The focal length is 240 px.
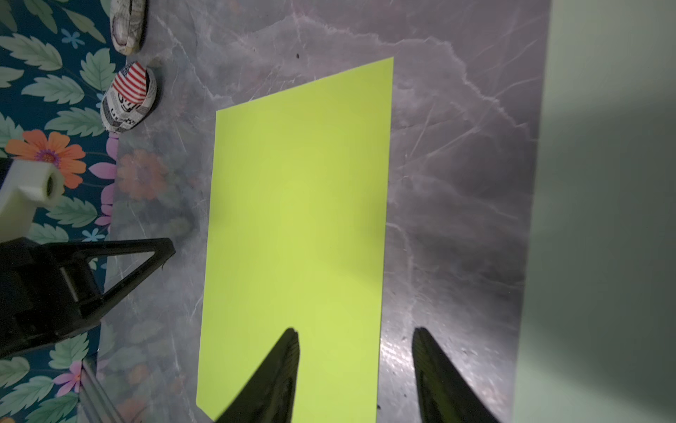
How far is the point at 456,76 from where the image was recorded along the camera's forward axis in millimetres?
133

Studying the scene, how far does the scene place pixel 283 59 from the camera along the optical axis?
0.208m

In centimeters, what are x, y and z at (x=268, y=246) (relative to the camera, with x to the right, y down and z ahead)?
(-7.0, 3.2, 20.5)

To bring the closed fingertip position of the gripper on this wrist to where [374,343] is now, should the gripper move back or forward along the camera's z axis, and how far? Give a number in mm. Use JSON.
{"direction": "forward", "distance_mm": 53}

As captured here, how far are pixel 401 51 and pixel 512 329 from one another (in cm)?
15.9

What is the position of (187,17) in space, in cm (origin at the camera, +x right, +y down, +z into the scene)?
(-21.8, -23.5, 31.7)

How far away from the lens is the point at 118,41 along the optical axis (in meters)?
0.383

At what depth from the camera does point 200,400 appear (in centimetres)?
24.5

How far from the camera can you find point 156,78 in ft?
1.179

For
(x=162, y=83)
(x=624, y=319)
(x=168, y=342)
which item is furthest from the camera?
(x=162, y=83)

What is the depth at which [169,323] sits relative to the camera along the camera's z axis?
0.290 meters

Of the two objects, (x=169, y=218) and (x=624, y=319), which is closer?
(x=624, y=319)

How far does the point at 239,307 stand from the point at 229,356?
0.153 feet

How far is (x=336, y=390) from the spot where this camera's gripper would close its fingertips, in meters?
0.094

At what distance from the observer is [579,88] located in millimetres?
106

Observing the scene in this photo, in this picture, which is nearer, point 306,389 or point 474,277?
point 474,277

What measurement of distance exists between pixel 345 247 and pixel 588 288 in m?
0.122

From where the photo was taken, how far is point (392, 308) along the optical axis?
0.144m

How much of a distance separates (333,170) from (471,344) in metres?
0.128

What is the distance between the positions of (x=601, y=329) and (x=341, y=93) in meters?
0.183

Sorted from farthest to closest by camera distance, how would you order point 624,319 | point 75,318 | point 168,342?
1. point 168,342
2. point 75,318
3. point 624,319

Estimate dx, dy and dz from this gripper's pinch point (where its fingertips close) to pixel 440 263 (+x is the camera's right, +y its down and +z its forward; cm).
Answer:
(5.0, -2.1, 3.7)

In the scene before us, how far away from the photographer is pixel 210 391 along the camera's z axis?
0.238m

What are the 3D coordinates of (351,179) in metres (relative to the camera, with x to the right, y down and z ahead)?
(0.002, -0.017, 0.164)

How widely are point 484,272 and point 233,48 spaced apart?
30.0cm

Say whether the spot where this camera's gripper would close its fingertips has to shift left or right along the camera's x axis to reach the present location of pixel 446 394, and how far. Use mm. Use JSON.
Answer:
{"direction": "right", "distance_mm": 23}

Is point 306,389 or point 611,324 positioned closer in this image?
point 611,324
